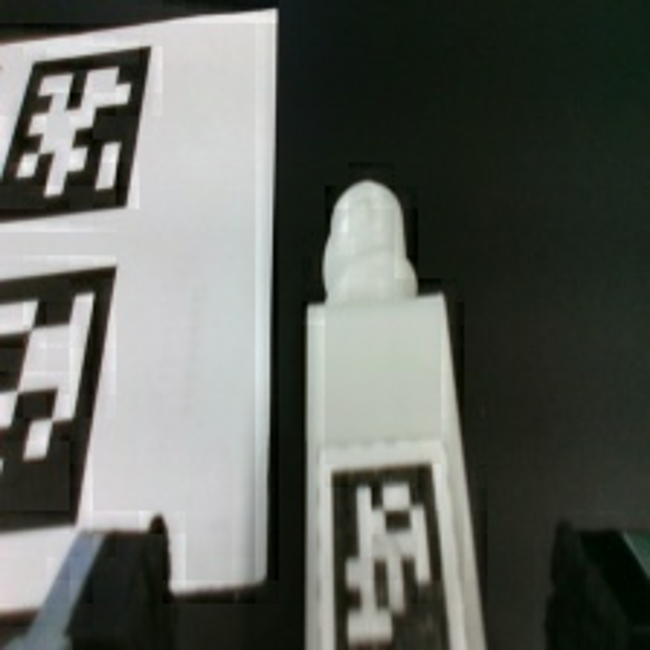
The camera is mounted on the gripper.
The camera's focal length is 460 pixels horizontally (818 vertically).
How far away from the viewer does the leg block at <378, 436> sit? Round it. 9 cm.
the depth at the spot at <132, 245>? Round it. 15 cm.
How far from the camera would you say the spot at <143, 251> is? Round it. 15 cm.
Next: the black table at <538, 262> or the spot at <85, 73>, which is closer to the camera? The black table at <538, 262>.
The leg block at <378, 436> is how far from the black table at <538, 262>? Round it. 7 cm.
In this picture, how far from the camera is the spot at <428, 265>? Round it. 14 cm.
